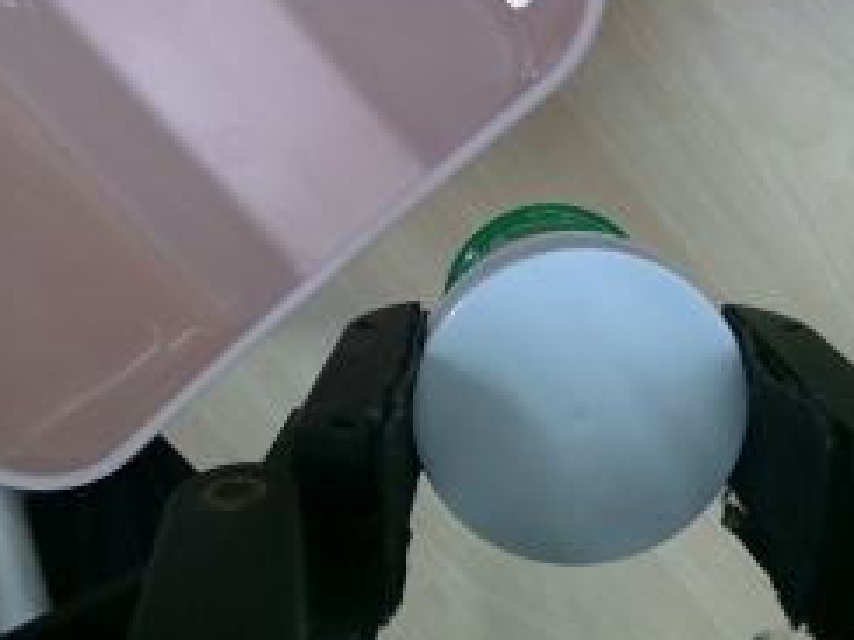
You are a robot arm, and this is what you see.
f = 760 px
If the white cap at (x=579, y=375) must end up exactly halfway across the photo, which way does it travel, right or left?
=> left
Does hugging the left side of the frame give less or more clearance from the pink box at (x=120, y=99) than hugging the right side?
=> less
